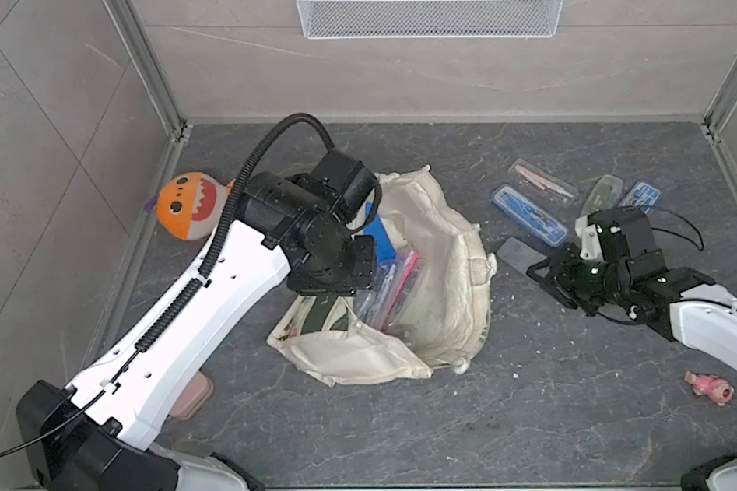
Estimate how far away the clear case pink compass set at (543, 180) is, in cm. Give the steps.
Actual size ≈ 14.3 cm
Endpoints: (510, 164), (576, 197)
Apparent size = √((576 - 510)² + (197 - 164)²) = 74 px
Focal length ≈ 570 px
Distance = focal length · actual size / apparent size = 570 · 14.3 / 74 = 110.1 cm
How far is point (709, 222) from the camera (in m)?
1.074
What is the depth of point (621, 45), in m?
1.127
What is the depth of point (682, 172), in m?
1.151
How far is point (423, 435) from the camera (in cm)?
83.2
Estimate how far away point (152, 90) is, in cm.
116.0
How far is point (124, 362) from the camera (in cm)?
41.6
